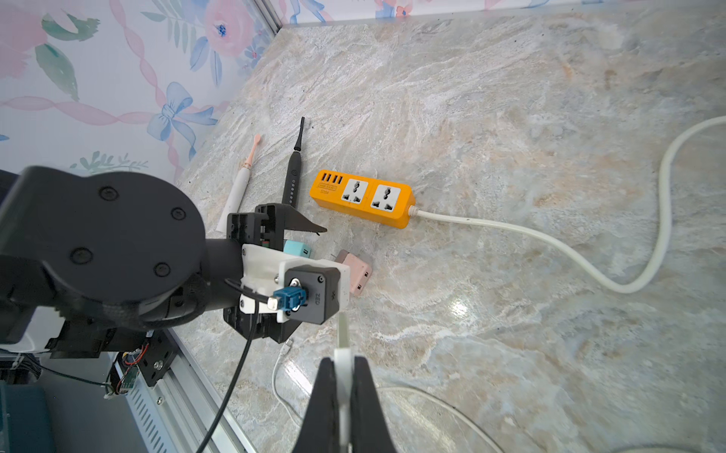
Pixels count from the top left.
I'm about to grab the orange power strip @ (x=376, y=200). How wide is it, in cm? About 5.4 cm
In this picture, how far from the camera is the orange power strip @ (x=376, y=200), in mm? About 350 mm
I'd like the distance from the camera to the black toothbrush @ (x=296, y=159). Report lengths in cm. About 46.5 cm
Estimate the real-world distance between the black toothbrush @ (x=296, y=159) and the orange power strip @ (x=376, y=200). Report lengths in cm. About 19.5 cm
